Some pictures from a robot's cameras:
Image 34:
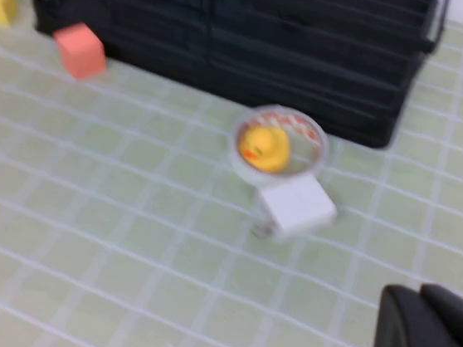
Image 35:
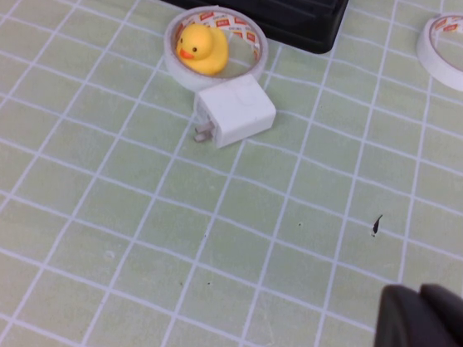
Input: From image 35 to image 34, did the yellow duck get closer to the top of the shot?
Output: no
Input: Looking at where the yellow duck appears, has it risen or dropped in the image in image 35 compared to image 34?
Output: risen
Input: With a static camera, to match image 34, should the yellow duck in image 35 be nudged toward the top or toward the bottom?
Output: toward the bottom
